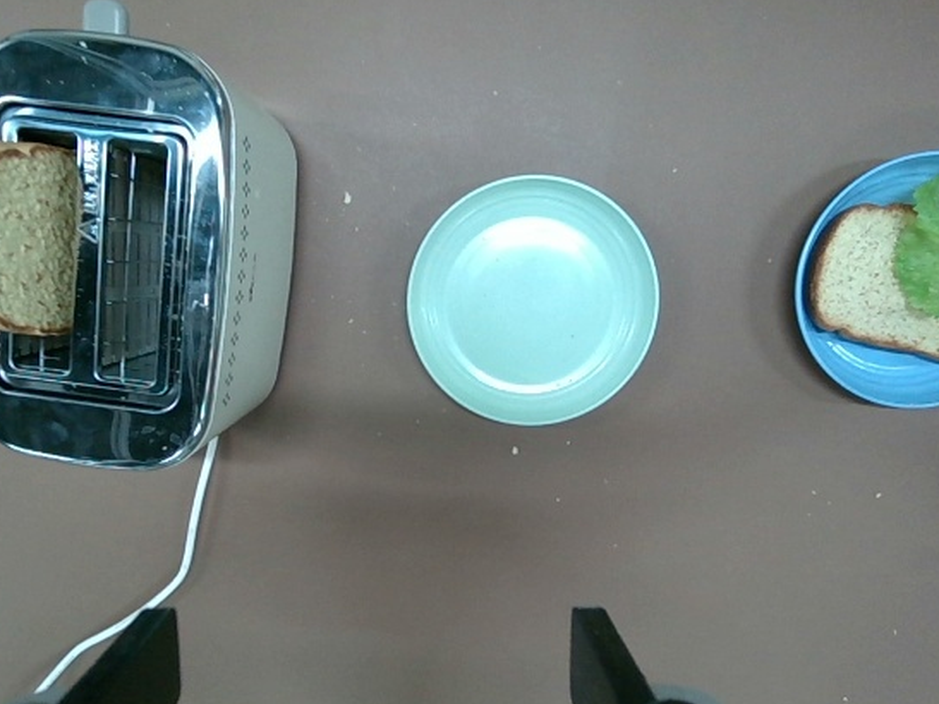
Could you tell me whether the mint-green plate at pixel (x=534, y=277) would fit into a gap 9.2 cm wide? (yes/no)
No

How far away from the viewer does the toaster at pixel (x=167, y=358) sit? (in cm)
About 39.0 cm

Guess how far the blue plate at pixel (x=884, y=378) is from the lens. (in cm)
About 53.7 cm

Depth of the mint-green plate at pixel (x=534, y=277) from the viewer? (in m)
About 0.546 m

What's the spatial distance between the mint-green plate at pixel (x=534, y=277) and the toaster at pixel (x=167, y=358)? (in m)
About 0.296 m

